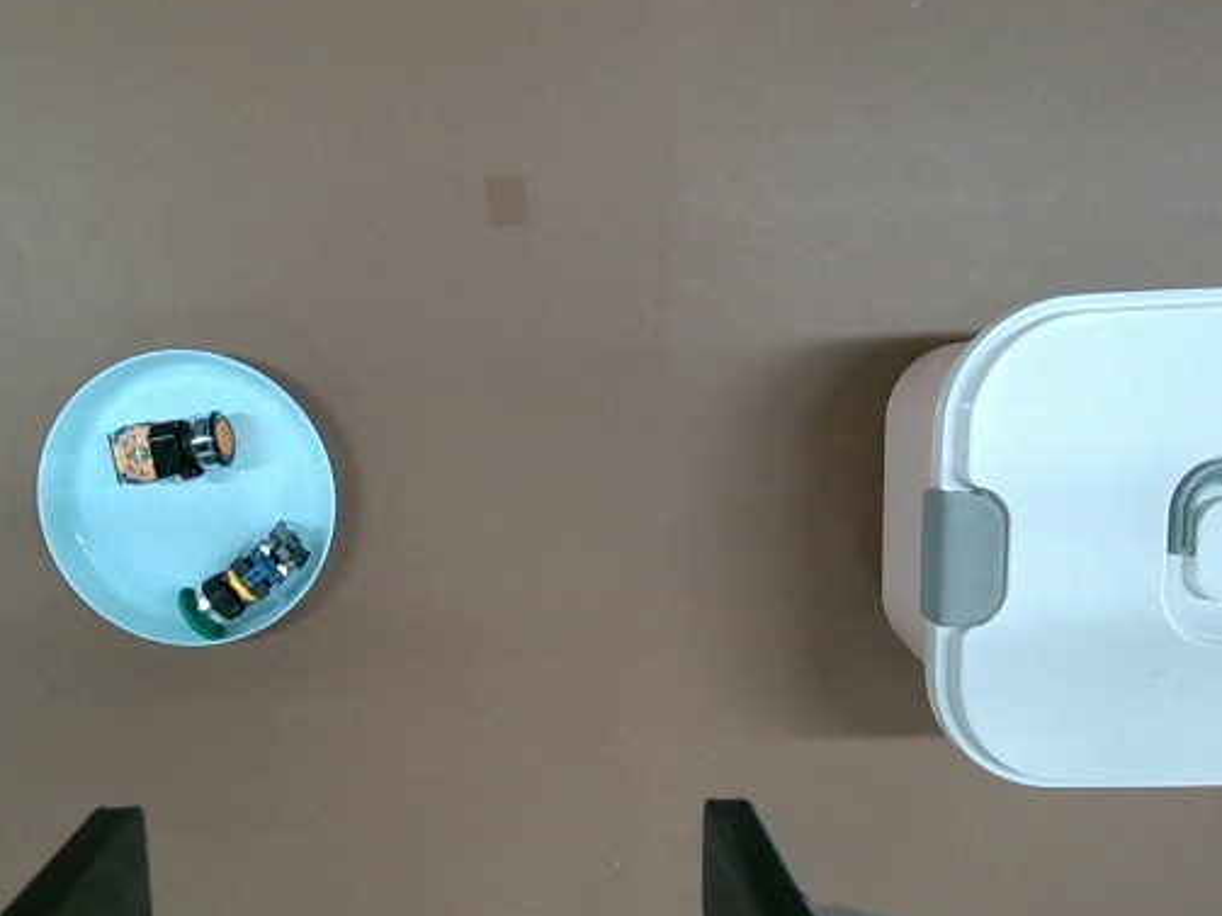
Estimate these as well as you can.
What's the actual width across the dish near x=108, y=540? Round it. Tell me briefly. Answer: 19cm wide.
How far back from the lens is the dish near x=108, y=540? Round it. Tell me briefly. Answer: Somewhere near 60cm.
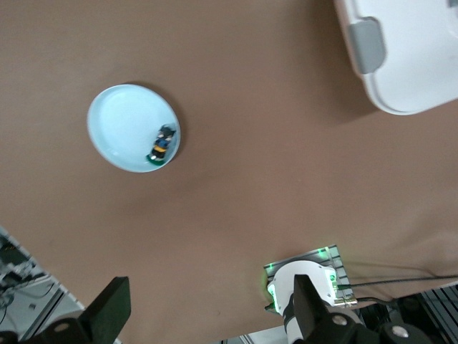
What's the actual width across the light blue dish near x=117, y=122? Round it. Tell me briefly. Answer: 19cm wide.
How far back from the lens is the green-faced switch near x=162, y=143? Round it. Tell me briefly. Answer: Somewhere near 55cm.
